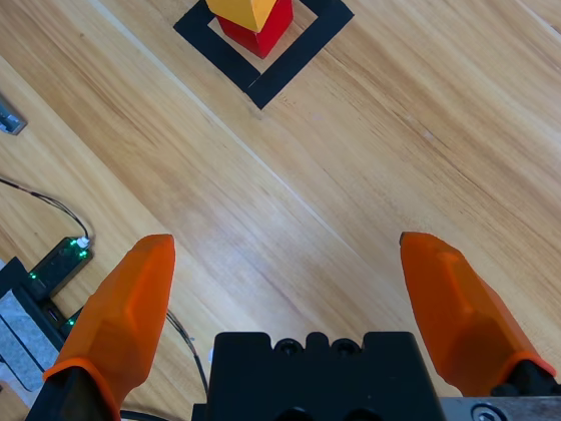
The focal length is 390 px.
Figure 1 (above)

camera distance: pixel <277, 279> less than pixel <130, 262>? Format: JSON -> {"estimate": false}
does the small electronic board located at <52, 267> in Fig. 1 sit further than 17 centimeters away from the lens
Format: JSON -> {"estimate": true}
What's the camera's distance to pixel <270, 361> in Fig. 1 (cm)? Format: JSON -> {"estimate_cm": 7.4}
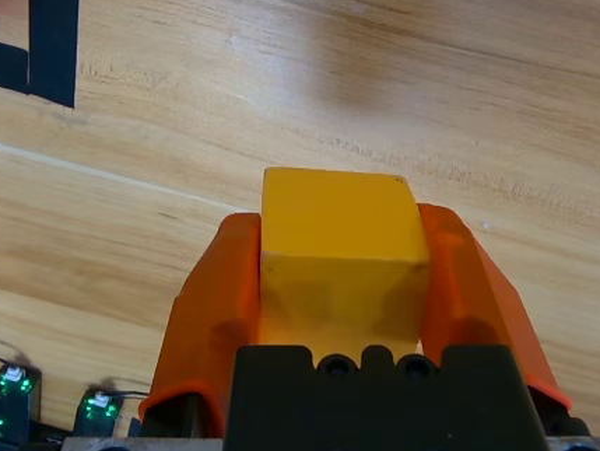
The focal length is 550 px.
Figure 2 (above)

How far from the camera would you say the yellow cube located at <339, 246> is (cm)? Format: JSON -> {"estimate_cm": 12.4}
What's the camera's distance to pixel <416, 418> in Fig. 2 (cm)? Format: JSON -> {"estimate_cm": 7.3}
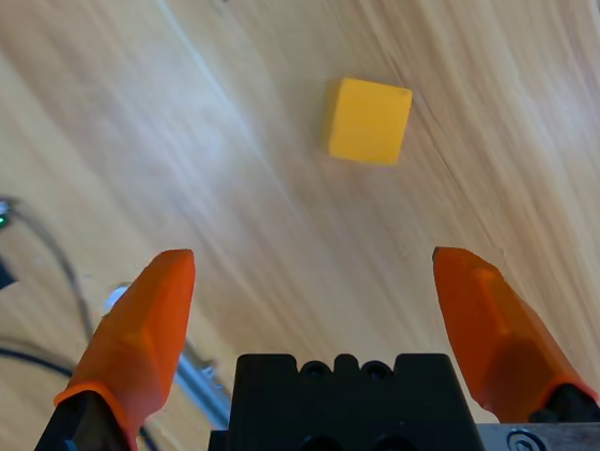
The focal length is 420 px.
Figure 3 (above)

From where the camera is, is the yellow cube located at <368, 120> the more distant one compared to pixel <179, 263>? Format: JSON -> {"estimate": true}
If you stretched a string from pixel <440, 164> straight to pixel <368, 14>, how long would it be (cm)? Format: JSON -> {"estimate_cm": 10.2}
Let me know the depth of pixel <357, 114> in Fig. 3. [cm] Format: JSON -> {"estimate_cm": 22.3}
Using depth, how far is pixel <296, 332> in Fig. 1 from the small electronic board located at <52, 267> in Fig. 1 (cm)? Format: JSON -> {"estimate_cm": 19.8}
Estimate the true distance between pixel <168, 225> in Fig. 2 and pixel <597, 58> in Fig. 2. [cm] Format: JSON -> {"estimate_cm": 19.7}
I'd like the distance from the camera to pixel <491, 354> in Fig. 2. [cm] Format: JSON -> {"estimate_cm": 8.1}
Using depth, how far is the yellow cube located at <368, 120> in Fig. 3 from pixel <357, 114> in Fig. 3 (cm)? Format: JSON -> {"estimate_cm": 0.7}
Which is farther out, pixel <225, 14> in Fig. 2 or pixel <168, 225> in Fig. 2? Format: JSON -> {"estimate": "pixel <168, 225> in Fig. 2"}
